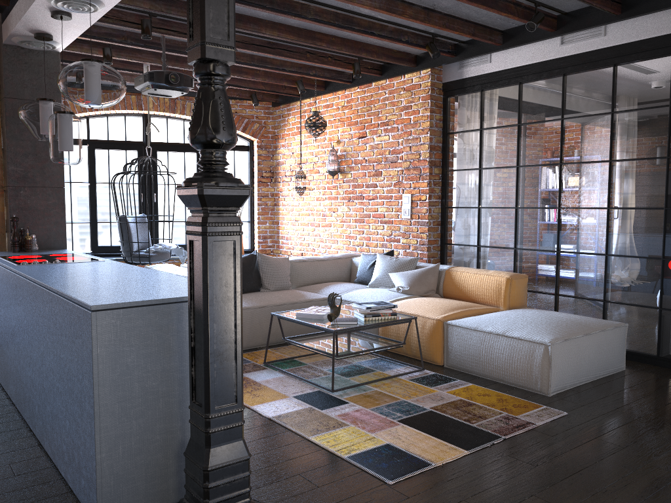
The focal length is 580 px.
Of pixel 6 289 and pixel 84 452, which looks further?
pixel 6 289

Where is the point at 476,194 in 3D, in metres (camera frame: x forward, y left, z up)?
(5.67, -1.37, 0.60)

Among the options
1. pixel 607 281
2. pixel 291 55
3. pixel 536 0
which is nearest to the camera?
pixel 536 0

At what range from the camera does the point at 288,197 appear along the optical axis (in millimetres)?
7915

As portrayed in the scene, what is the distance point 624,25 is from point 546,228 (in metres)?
1.69

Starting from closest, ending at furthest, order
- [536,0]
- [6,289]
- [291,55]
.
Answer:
[6,289], [536,0], [291,55]

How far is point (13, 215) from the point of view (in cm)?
451

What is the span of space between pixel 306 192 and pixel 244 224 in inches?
1511

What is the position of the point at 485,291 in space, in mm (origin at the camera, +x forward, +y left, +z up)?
(4924, -1269, -304)

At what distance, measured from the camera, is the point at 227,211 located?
6.60ft

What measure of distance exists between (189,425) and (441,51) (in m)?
4.24

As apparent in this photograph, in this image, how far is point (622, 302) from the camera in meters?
4.59

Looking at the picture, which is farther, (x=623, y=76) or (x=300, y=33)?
(x=300, y=33)

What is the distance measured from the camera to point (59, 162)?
146 inches

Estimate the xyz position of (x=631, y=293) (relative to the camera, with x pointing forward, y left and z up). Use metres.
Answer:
(4.54, -2.31, -0.30)

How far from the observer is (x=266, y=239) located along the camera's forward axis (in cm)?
822

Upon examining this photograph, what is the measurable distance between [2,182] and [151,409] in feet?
10.6

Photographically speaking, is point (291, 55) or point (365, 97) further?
point (365, 97)

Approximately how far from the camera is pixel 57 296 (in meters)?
2.46

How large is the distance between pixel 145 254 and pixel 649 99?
485cm

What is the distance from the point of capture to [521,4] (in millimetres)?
4354

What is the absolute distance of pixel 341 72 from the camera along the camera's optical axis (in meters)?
6.58

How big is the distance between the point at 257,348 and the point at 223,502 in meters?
2.85
